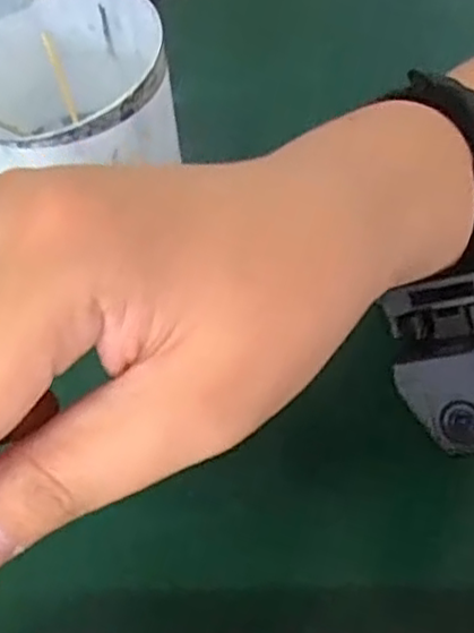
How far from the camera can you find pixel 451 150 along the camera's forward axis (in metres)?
0.21

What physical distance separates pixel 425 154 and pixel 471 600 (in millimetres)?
153

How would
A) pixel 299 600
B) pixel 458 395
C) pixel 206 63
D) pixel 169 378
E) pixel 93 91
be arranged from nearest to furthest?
pixel 169 378 → pixel 458 395 → pixel 299 600 → pixel 93 91 → pixel 206 63

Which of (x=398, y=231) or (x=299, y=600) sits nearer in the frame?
(x=398, y=231)

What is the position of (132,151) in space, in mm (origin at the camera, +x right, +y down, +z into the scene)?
(-39, -62, 280)

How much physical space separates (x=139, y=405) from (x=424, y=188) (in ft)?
0.36

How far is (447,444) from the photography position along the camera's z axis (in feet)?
0.68

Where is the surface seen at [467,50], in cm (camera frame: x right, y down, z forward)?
(15.3, -17.7, 50.0)

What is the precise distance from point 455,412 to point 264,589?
0.317 ft

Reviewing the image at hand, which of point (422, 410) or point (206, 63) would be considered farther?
point (206, 63)

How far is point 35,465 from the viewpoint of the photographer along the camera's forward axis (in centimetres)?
14.4

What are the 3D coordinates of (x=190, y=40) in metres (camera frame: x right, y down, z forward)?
(-0.030, -0.175, 0.472)

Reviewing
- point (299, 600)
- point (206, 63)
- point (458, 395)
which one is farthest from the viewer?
point (206, 63)

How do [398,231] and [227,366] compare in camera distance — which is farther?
[398,231]

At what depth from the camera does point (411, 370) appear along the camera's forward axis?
0.21 meters

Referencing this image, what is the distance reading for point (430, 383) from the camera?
204 millimetres

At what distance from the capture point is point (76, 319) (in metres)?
0.13

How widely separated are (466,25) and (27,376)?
444 millimetres

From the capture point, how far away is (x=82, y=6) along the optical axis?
1.011 ft

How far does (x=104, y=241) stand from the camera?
131 mm

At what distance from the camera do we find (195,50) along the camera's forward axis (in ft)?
1.56

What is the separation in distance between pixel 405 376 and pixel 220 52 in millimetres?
335

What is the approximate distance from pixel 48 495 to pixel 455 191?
134 mm
